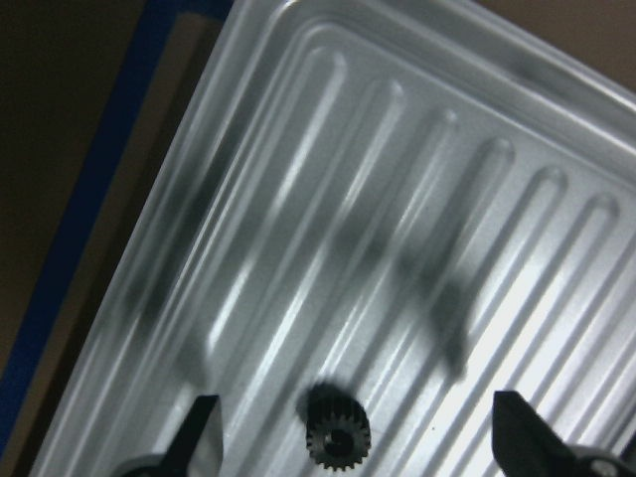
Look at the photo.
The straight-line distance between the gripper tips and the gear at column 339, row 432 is 0.011 meters.
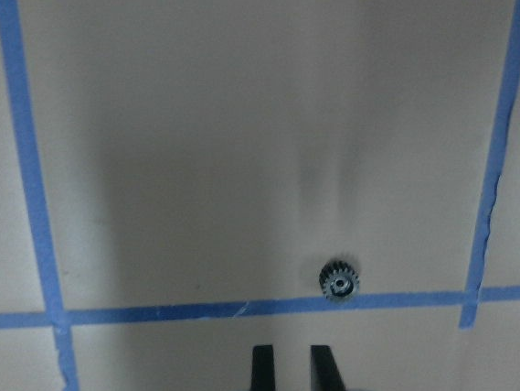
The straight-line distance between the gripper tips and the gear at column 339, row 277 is 0.088 meters.
